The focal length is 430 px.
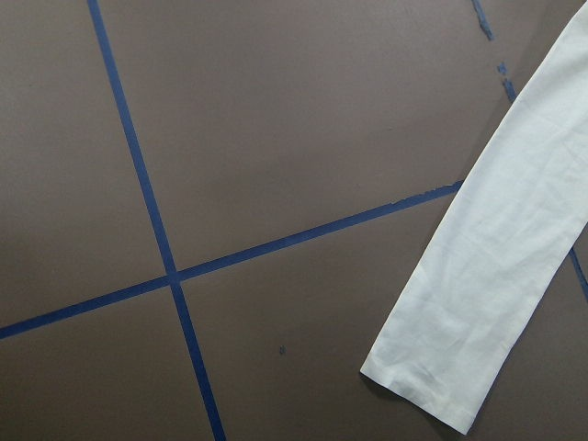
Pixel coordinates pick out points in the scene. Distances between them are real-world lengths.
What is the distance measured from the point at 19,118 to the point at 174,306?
0.242m

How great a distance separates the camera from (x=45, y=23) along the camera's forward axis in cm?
43.6

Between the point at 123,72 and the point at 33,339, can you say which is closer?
the point at 33,339

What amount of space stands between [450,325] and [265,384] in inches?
7.52

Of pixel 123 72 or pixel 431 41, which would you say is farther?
pixel 431 41

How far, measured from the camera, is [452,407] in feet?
1.352

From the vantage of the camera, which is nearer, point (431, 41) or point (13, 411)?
point (13, 411)

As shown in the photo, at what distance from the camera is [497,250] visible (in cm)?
43.9

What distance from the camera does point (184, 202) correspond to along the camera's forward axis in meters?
0.423

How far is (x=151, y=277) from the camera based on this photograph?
412 millimetres

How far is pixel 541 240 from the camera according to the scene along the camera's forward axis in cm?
44.4

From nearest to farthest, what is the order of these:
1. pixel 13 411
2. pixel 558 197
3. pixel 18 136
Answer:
pixel 13 411 < pixel 18 136 < pixel 558 197

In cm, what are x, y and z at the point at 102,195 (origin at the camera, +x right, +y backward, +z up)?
(-18.8, -41.8, 2.7)

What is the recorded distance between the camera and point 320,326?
16.43 inches

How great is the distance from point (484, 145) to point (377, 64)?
0.143 m

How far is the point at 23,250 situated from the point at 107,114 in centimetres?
15.4

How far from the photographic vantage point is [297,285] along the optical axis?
0.421m

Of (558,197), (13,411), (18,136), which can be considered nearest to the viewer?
(13,411)

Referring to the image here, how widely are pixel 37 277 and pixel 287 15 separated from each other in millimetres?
365

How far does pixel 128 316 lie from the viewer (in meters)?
0.405

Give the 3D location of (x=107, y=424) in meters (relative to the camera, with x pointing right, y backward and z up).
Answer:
(-0.171, -0.391, -0.185)

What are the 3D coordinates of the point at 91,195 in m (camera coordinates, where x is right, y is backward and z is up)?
(-0.198, -0.417, 0.027)

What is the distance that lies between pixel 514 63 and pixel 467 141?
0.109 m
